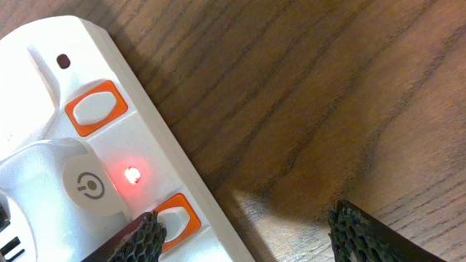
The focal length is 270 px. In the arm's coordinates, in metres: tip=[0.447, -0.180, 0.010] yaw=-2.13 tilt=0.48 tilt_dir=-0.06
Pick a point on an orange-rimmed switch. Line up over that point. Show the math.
Orange-rimmed switch: at (180, 216)
Where the gripper would land: (247, 210)
Error right in the picture: about -0.021 m
Error up in the picture: about 0.002 m
Picture right, in the arm's axes = (cos(yaw), sin(yaw)) = (cos(-2.13), sin(-2.13)) = (-0.531, -0.848)
Picture up, in the arm's axes = (-sin(yaw), cos(yaw)) = (0.848, -0.531)
Move = error right * picture right + error up * picture up = -0.021 * (-0.531, -0.848) + 0.002 * (0.848, -0.531) = (0.013, 0.017) m
Goal = tip + move = (0.447, -0.180) + (0.013, 0.017) = (0.460, -0.163) m
Length of the move = sqrt(0.013^2 + 0.017^2) = 0.021 m
Lined up to begin with (within 0.02 m)? 0.021 >= 0.02, so no
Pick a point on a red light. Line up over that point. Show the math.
Red light: at (131, 174)
Where the gripper would land: (247, 210)
Error right in the picture: about -0.042 m
Error up in the picture: about 0.018 m
Picture right, in the arm's axes = (cos(yaw), sin(yaw)) = (cos(-2.13), sin(-2.13)) = (-0.531, -0.848)
Picture up, in the arm's axes = (-sin(yaw), cos(yaw)) = (0.848, -0.531)
Move = error right * picture right + error up * picture up = -0.042 * (-0.531, -0.848) + 0.018 * (0.848, -0.531) = (0.038, 0.026) m
Goal = tip + move = (0.447, -0.180) + (0.038, 0.026) = (0.485, -0.154) m
Length of the move = sqrt(0.038^2 + 0.026^2) = 0.046 m
Lined up to begin with (within 0.02 m)? 0.046 >= 0.02, so no
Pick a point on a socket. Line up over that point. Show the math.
Socket: at (49, 84)
Where the gripper would land: (247, 210)
Error right in the picture: about -0.078 m
Error up in the picture: about 0.054 m
Picture right, in the arm's axes = (cos(yaw), sin(yaw)) = (cos(-2.13), sin(-2.13)) = (-0.531, -0.848)
Picture up, in the arm's axes = (-sin(yaw), cos(yaw)) = (0.848, -0.531)
Move = error right * picture right + error up * picture up = -0.078 * (-0.531, -0.848) + 0.054 * (0.848, -0.531) = (0.087, 0.037) m
Goal = tip + move = (0.447, -0.180) + (0.087, 0.037) = (0.534, -0.143) m
Length of the move = sqrt(0.087^2 + 0.037^2) = 0.095 m
Lined up to begin with (within 0.02 m)? 0.095 >= 0.02, so no
